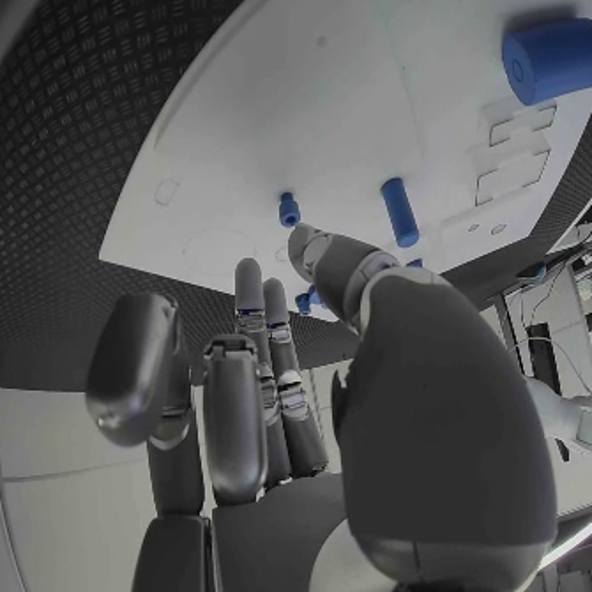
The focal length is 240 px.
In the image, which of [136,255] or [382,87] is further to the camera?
[136,255]

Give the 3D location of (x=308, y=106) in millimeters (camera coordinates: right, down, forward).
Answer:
(4, -81, 115)

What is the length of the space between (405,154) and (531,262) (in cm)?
59.2

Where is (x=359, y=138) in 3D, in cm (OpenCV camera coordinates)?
(3.6, -7.9, 13.4)

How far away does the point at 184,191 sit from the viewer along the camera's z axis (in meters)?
0.150

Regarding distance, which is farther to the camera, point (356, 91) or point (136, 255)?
point (136, 255)

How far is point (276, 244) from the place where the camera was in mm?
224

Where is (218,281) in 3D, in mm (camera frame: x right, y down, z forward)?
(-85, -13, 258)

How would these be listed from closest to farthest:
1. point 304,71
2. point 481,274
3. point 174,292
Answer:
point 304,71, point 174,292, point 481,274

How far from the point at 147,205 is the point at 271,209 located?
0.297 ft

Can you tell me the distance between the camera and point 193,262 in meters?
0.221

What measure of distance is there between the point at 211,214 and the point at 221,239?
30 millimetres

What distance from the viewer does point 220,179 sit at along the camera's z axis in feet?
0.487

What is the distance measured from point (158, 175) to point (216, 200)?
0.140 feet

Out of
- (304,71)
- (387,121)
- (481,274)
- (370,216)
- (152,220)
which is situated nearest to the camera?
(304,71)

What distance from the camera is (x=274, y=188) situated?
16.3 centimetres

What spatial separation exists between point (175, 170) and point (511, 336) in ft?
3.465

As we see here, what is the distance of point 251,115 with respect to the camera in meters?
0.116

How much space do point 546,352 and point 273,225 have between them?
0.814 m

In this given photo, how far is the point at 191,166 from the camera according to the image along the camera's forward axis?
136mm

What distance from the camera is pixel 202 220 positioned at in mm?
176

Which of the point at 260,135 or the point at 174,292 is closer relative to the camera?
the point at 260,135

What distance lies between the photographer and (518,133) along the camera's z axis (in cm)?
10.9
